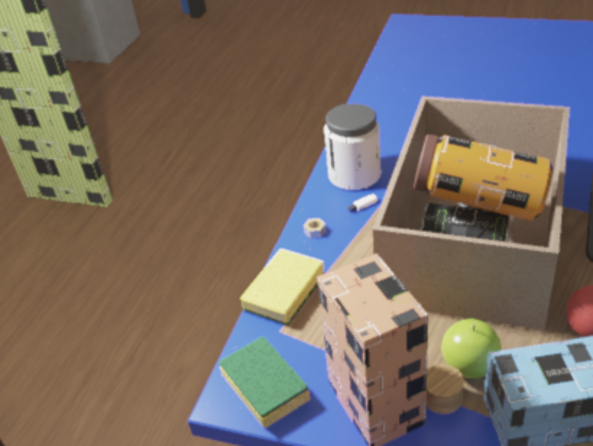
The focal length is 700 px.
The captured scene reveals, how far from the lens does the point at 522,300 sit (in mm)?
787

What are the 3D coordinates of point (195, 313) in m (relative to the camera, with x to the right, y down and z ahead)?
(-0.304, 0.274, 2.120)

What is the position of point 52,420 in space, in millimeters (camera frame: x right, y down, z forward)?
(-650, 527, 1868)

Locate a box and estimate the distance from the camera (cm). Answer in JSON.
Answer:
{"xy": [563, 393], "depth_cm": 64.7}

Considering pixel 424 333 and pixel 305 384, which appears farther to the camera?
pixel 305 384

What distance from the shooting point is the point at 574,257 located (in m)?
0.892

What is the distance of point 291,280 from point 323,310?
0.617ft

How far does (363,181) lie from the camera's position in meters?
1.035

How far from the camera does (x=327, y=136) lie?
1011 millimetres

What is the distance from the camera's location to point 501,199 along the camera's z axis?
2.620 ft

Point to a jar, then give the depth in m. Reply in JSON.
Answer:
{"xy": [483, 177], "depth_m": 0.795}

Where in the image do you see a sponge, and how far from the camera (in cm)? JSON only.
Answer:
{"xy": [263, 381], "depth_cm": 76.0}

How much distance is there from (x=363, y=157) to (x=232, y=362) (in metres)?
0.376

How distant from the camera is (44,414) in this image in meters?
1.886

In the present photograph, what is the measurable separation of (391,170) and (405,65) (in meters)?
0.341

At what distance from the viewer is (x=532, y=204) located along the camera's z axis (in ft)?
2.595

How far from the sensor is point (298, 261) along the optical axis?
2.962 feet

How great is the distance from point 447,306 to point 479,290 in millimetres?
49
